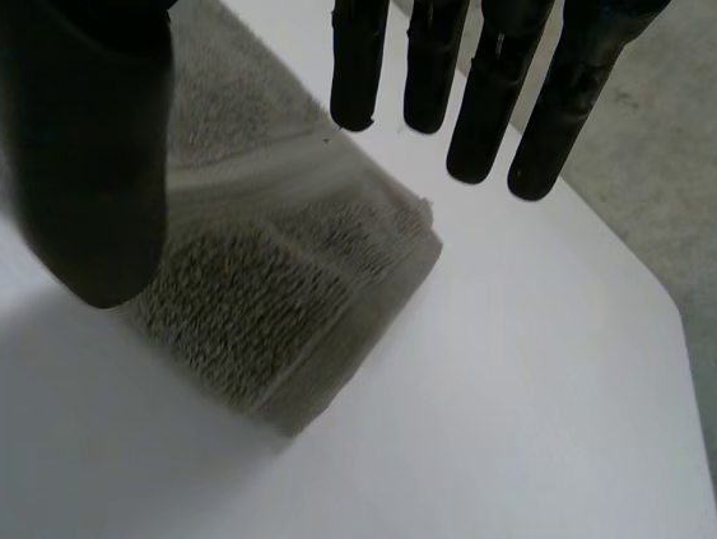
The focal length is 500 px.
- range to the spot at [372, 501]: 0.182m
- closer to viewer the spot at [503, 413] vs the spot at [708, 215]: the spot at [503, 413]
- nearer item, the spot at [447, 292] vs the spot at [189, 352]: the spot at [189, 352]
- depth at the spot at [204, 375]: 0.170m
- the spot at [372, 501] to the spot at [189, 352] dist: 0.084m
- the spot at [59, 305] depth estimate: 0.152m
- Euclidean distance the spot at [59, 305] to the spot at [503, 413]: 0.210m
